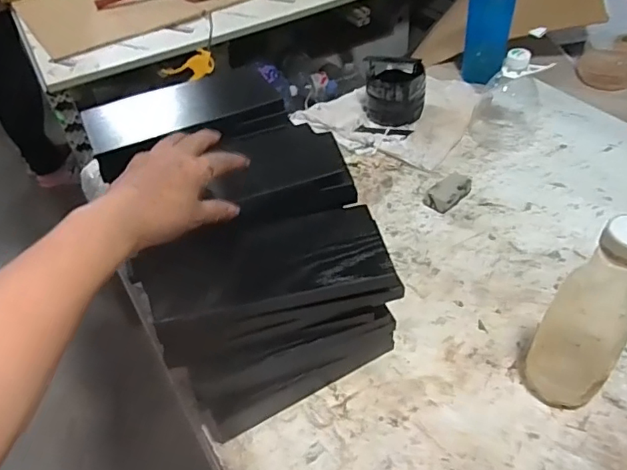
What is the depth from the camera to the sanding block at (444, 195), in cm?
77.4
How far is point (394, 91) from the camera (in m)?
0.882
